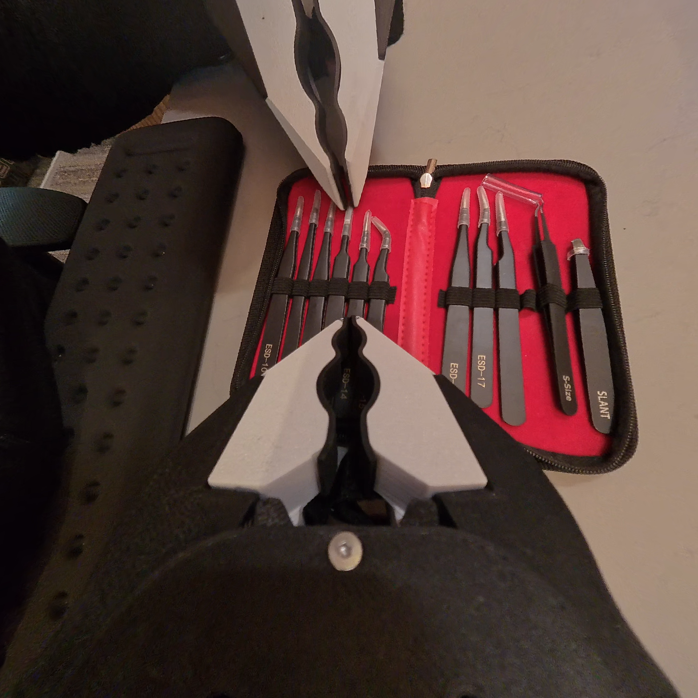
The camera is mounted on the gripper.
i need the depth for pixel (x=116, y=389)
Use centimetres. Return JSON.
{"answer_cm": 15.1}
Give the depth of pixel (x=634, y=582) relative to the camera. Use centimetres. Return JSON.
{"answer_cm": 11.5}
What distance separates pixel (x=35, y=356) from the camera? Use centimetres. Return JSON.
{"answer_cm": 15.3}
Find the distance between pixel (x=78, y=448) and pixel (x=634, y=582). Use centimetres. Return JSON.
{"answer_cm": 24.9}
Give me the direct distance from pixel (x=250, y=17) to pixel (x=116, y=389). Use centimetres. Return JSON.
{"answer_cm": 18.9}
